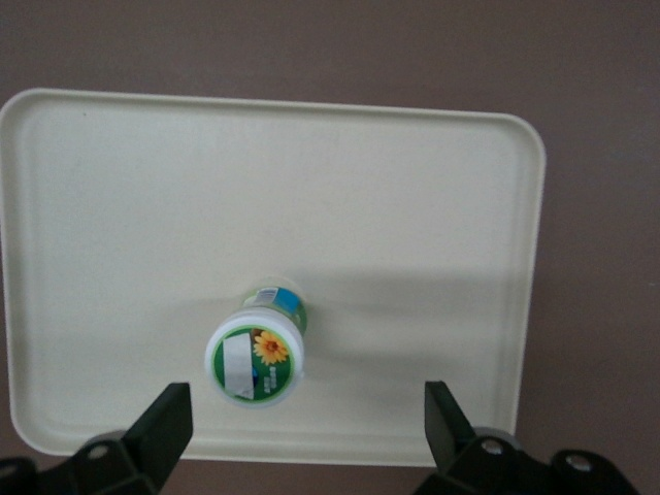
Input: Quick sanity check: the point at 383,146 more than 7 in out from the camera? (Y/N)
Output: Y
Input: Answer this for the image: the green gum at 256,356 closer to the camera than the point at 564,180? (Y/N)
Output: Y
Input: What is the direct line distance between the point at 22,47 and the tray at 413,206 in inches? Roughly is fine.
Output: 12 in
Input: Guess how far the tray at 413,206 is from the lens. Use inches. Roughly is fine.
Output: 11 in
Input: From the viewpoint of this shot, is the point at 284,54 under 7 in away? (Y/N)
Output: N
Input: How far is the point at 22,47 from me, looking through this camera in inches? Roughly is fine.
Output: 11 in
